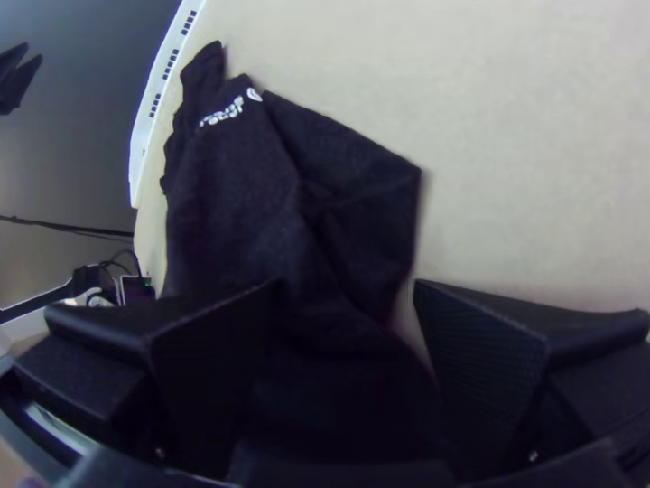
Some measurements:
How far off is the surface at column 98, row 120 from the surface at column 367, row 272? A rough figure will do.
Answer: ~148 centimeters
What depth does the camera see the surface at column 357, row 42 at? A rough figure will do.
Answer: ~15 centimeters
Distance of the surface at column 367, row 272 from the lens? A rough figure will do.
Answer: ~12 centimeters
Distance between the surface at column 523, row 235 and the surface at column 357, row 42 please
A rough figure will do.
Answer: ~13 centimeters
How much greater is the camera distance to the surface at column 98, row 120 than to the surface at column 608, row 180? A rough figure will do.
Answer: ~97 centimeters
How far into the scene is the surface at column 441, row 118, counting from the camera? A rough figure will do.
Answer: ~11 centimeters
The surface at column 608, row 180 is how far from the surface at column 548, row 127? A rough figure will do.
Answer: ~3 centimeters
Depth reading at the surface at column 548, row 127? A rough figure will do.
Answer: ~8 centimeters
